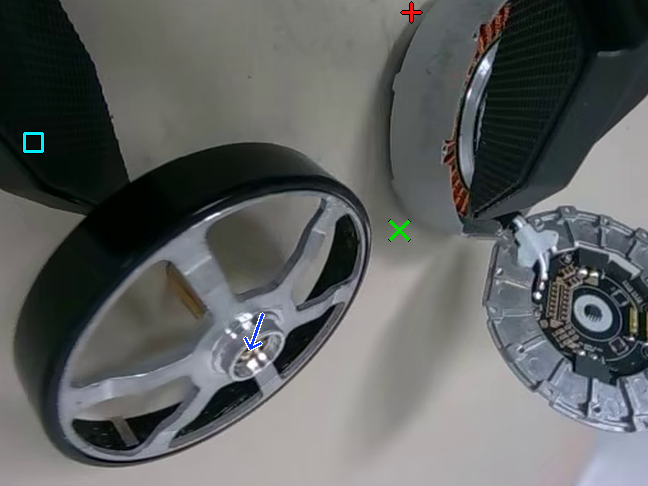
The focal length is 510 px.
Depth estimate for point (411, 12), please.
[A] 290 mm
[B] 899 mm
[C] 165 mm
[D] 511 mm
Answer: [C] 165 mm
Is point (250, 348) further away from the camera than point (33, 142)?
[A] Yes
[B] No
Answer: [A] Yes
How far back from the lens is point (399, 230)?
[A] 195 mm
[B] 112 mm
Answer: [A] 195 mm
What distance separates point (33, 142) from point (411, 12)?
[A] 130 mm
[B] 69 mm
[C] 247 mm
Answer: [A] 130 mm
